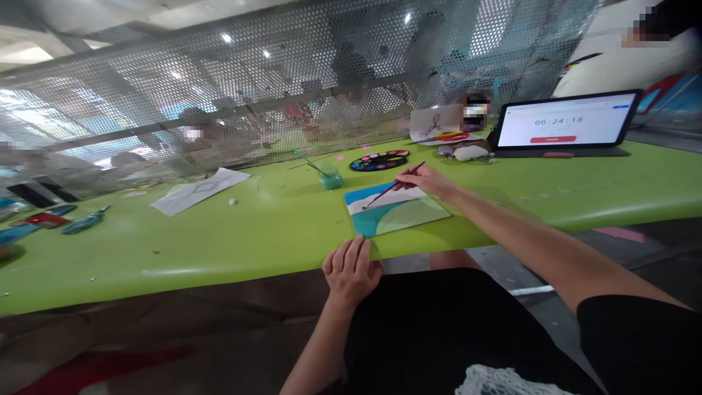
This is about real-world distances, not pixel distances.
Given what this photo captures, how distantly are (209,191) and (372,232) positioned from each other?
2.189ft

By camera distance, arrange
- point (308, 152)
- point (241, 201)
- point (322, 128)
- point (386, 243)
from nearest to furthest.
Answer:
1. point (386, 243)
2. point (241, 201)
3. point (308, 152)
4. point (322, 128)

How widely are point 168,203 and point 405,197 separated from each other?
2.704 ft

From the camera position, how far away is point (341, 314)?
281 mm

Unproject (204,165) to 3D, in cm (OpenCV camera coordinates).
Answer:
(-78.3, -21.6, 87.8)

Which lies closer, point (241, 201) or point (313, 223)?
point (313, 223)

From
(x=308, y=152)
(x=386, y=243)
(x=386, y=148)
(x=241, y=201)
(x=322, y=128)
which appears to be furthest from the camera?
(x=322, y=128)

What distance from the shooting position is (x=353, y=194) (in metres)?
0.442

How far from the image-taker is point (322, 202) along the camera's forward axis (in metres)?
0.443

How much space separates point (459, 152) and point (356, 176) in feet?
1.010

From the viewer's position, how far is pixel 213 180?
0.706 meters

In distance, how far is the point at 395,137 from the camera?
0.762 meters

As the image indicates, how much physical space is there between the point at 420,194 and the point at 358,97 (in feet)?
4.028

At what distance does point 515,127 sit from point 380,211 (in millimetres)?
489

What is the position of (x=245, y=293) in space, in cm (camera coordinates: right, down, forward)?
(-54.6, 62.3, 83.5)

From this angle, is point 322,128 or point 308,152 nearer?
point 308,152

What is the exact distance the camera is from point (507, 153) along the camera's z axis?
1.563 feet

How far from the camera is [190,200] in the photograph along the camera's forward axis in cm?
60.0

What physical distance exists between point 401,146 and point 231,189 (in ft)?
2.182

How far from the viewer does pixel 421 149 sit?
0.607 meters

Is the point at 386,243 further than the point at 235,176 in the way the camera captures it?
No

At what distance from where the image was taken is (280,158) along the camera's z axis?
79.8 cm

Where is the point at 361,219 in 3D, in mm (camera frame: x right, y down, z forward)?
(10, 61, 355)
